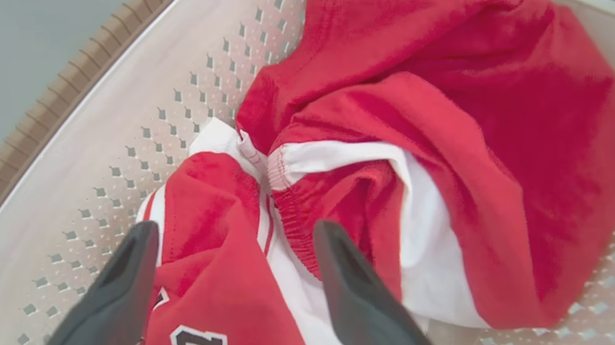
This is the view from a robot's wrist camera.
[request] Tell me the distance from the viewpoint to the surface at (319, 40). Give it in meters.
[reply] Roughly 0.210 meters.
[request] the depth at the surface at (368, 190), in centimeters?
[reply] 18.3 centimeters, roughly.
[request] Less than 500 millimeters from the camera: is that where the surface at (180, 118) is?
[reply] Yes
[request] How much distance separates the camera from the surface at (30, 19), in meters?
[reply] Estimated at 0.390 meters.
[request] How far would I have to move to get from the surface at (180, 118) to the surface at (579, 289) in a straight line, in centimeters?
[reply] I get 20.5 centimeters.
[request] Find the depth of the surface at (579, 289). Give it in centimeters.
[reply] I'd say 18.5 centimeters.
